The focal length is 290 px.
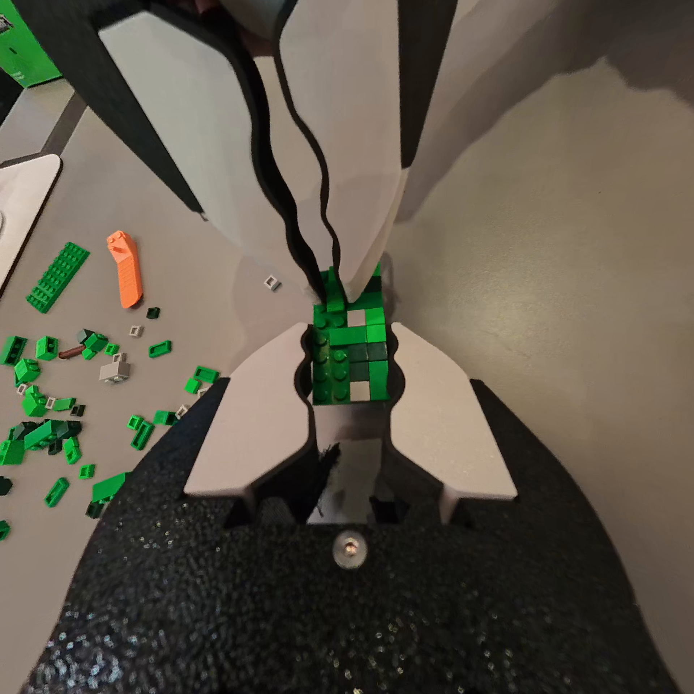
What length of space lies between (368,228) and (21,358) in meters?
0.318

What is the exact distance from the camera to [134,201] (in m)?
0.265

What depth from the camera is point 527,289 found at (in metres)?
0.143

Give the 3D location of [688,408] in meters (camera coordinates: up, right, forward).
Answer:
(-0.024, 0.132, 0.112)

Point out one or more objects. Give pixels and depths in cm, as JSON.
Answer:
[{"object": "green box", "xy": [22, 48], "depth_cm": 37.9}, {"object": "orange brick separator", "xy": [125, 270], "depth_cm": 22.9}, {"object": "green Lego assembly", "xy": [349, 360], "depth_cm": 12.1}, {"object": "green plate", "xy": [58, 278], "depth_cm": 25.6}]

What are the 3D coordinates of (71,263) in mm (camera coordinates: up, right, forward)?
(74, -244, 258)

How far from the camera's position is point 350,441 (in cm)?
14.6

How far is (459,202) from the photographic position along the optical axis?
169mm

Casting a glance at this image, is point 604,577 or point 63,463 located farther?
point 63,463

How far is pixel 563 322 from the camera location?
0.134 metres

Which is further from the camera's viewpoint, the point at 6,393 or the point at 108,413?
the point at 6,393

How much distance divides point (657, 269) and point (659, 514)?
101 mm

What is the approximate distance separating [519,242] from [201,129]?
0.486 feet

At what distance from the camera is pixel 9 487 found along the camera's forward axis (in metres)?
0.200

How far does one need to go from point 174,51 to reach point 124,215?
0.261 m

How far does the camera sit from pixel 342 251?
0.328 feet

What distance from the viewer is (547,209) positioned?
6.00 inches

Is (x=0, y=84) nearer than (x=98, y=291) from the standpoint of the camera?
No
